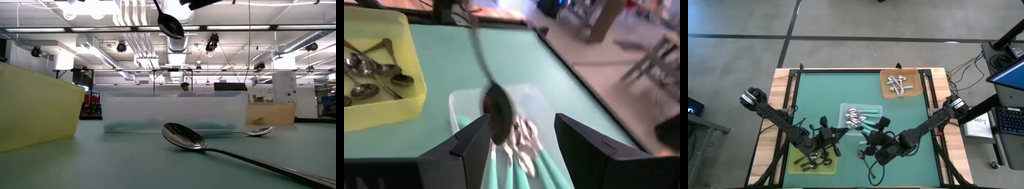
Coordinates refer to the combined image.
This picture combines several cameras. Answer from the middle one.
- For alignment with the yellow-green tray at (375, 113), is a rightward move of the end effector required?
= nope
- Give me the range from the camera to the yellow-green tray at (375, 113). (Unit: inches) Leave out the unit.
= 9.7
